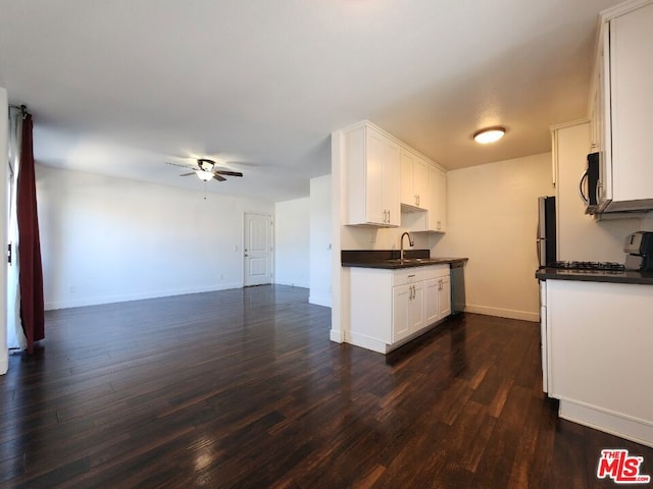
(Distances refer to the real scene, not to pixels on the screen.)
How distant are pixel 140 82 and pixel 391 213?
2.89 meters

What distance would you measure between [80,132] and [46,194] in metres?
2.36

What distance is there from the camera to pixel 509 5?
1621 millimetres

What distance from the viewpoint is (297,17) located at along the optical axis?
1.71 m

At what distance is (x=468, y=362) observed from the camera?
106 inches

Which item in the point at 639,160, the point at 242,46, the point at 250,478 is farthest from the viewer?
the point at 242,46

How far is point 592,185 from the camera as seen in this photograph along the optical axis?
6.96ft

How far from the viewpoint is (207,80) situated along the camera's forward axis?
238cm

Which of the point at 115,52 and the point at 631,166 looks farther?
the point at 115,52

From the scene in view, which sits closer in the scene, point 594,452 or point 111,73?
point 594,452

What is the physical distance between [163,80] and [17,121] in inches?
75.4

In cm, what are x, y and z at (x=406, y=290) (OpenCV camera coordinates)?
(92, 53, 317)

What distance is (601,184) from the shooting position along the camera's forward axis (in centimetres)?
185

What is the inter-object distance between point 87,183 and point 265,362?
17.3ft

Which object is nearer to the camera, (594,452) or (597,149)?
(594,452)

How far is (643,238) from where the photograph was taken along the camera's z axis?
78.2 inches

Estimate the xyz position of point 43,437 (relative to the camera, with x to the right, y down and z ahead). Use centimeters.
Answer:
(-166, 114, 162)

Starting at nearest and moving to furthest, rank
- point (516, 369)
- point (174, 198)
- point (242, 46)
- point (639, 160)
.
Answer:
point (639, 160)
point (242, 46)
point (516, 369)
point (174, 198)

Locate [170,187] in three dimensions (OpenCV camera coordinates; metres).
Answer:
(-3.60, -1.31, 6.38)

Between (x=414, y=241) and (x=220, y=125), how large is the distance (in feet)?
11.6

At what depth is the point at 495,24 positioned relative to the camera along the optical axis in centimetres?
176

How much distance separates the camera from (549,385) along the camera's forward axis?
6.07 feet

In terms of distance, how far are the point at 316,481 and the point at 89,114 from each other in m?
3.92
